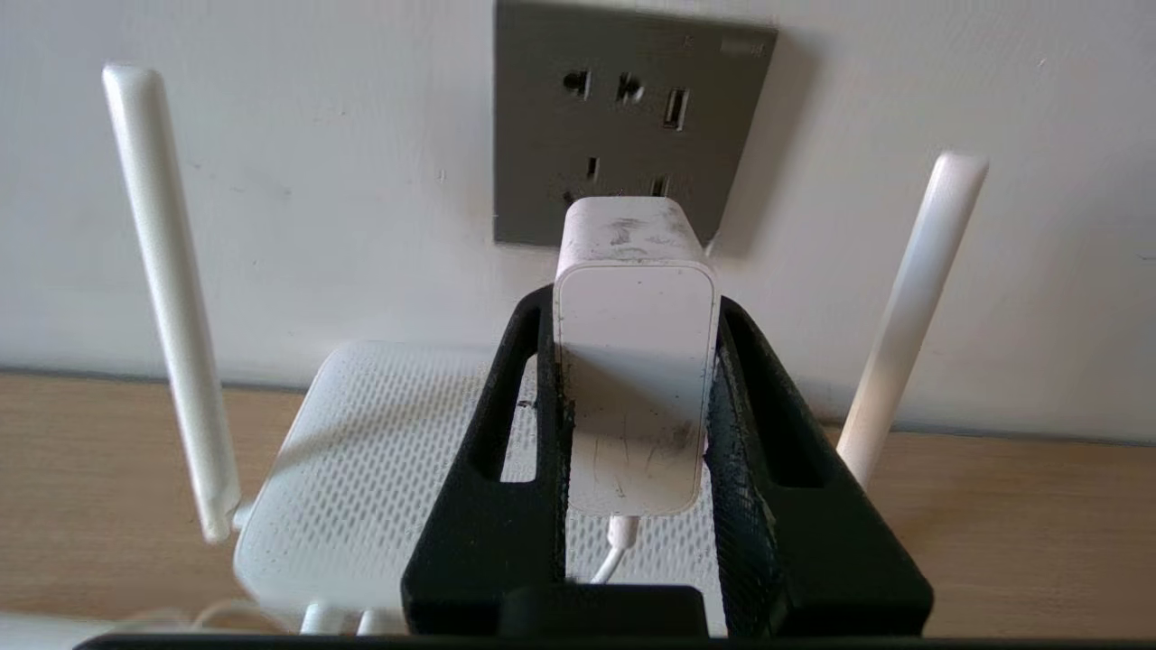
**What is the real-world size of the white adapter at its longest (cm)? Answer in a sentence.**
At full length, the white adapter measures close to 7.0 cm.

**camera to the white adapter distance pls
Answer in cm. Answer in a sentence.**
The white adapter has a depth from the camera of 10.6 cm.

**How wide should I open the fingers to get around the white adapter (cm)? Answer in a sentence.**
The physical width of the white adapter comes out to 2.9 cm.

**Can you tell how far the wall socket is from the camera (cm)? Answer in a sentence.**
From the viewpoint of this photo, the wall socket is 19.9 cm away.

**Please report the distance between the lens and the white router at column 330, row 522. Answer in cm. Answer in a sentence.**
The depth of the white router at column 330, row 522 is 22.2 cm.

